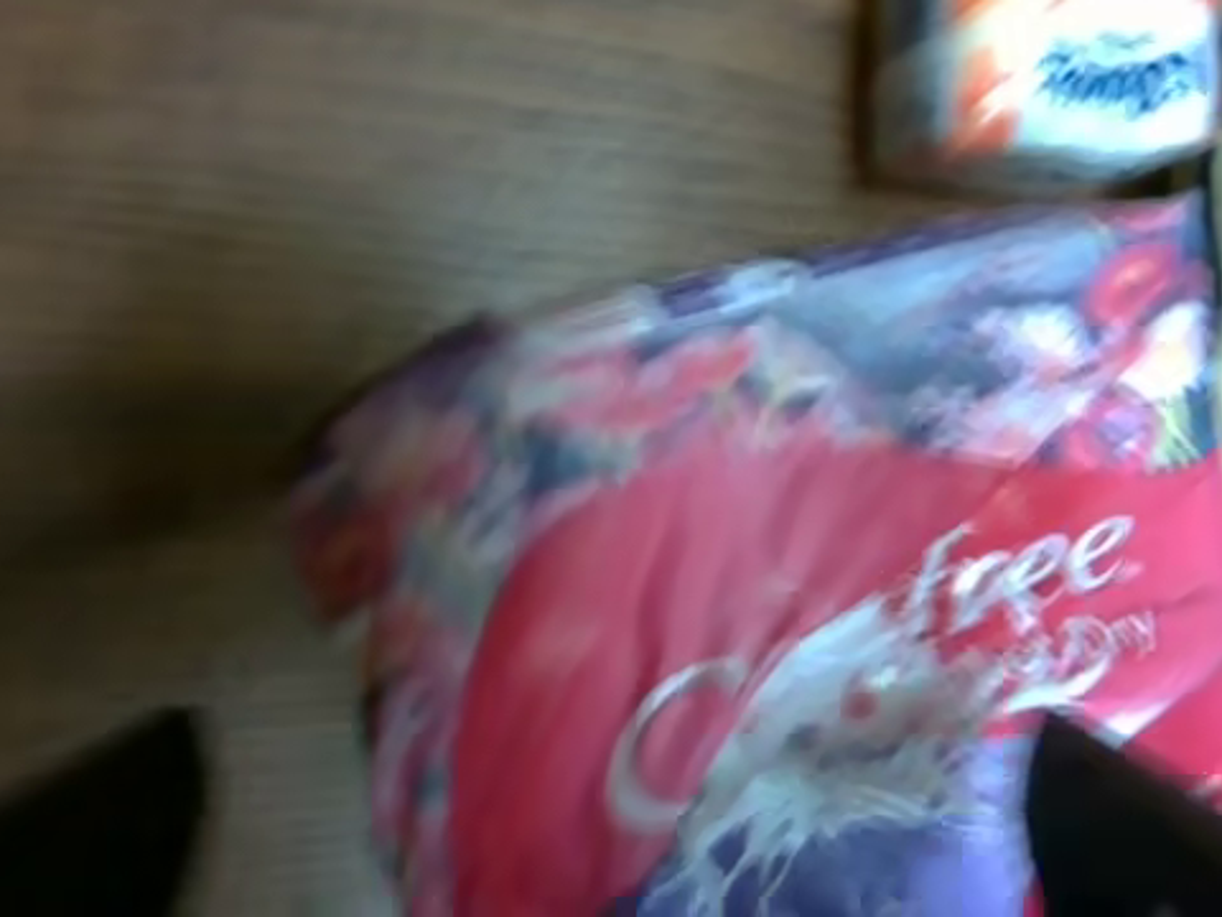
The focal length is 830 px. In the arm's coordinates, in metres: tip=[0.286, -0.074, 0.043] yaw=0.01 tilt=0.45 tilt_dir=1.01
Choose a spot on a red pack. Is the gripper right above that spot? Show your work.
Red pack: pixel (851, 640)
Spot straight below the gripper: (589, 753)
Error right in the picture ≈ 0.030 m
Error up in the picture ≈ 0.013 m
Picture right, in the arm's axes = (cos(yaw), sin(yaw)) = (cos(0.01), sin(0.01)) = (1.000, 0.010)
Picture up, in the arm's axes = (-sin(yaw), cos(yaw)) = (-0.010, 1.000)
Move = error right · picture right + error up · picture up = 0.030 · (1.000, 0.010) + 0.013 · (-0.010, 1.000) = (0.030, 0.013) m
Target = tip + move = (0.286, -0.074) + (0.030, 0.013) = (0.316, -0.061) m
Distance to move = √(0.030² + 0.013²) = 0.033 m
Lined up (within 0.02 m)? 0.033 ≥ 0.02, so no
